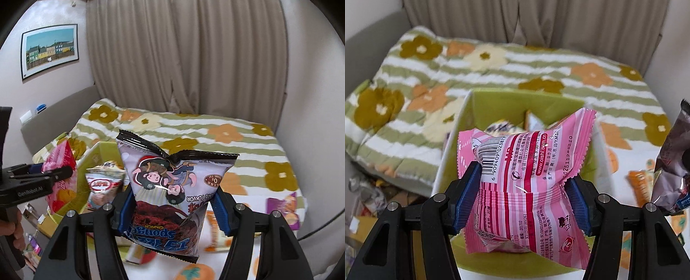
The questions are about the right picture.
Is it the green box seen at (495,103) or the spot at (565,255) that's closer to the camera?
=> the spot at (565,255)
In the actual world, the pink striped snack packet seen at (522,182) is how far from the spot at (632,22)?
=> ~1.492 m
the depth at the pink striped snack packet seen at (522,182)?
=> ~0.099 m
